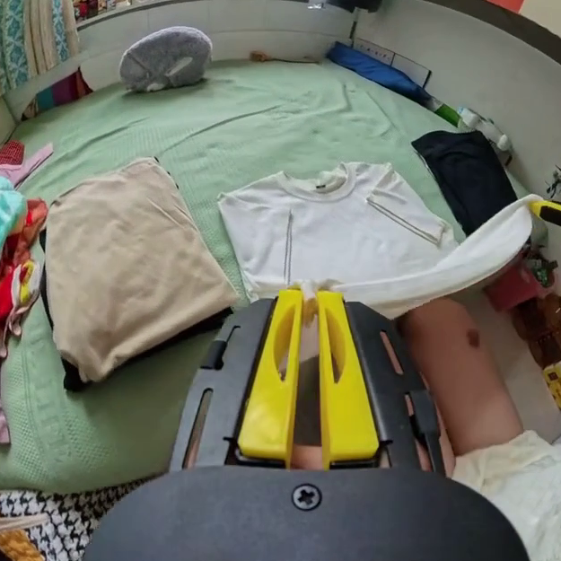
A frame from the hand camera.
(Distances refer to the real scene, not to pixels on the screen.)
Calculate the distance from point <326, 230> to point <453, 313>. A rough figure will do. 30 centimetres
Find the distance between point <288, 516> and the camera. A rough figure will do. 4 centimetres
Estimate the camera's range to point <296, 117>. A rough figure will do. 79 centimetres
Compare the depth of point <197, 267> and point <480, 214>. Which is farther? point <480, 214>
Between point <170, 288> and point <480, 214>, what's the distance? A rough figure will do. 76 centimetres
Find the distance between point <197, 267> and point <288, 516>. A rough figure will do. 38 centimetres
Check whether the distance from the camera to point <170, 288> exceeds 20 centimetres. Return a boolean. true
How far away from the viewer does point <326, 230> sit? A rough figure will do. 52 centimetres
